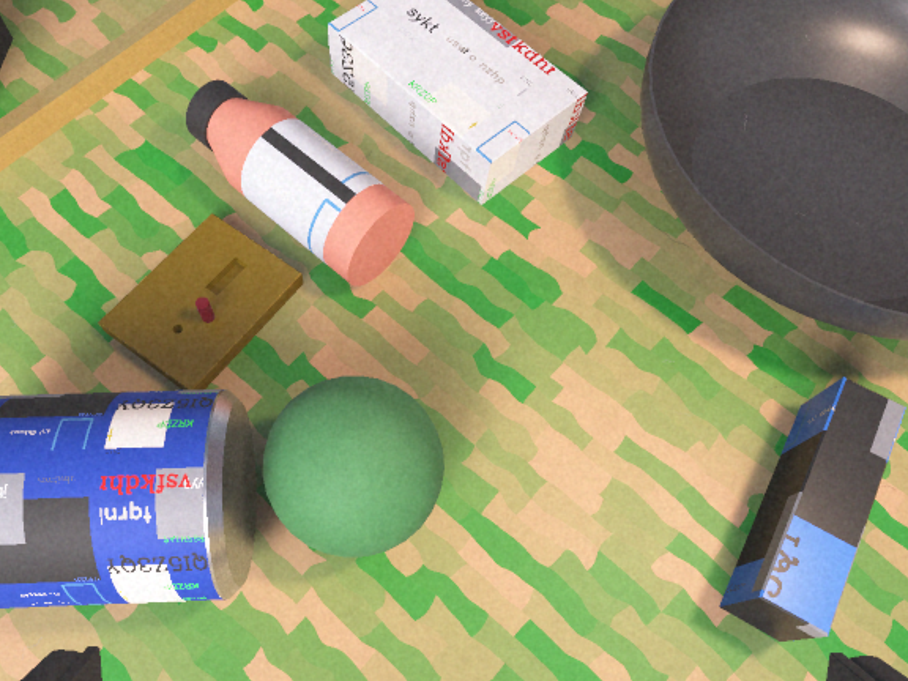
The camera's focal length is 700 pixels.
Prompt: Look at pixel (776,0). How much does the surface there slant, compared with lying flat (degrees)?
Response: 54 degrees

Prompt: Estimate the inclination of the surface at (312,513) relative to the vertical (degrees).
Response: 38 degrees

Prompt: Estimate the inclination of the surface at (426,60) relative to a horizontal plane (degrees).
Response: 0 degrees

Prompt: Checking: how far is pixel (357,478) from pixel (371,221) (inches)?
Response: 4.7 in

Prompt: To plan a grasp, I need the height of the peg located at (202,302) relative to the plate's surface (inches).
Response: 0.5 in

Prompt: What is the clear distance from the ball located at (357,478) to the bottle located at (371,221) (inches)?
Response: 2.2 in

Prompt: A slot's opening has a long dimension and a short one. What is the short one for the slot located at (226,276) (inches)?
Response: 0.3 in

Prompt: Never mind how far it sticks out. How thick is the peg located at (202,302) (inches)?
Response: 0.2 in

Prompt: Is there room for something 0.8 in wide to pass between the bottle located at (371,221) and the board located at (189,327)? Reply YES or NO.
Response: NO

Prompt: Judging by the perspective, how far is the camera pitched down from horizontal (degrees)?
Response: 62 degrees

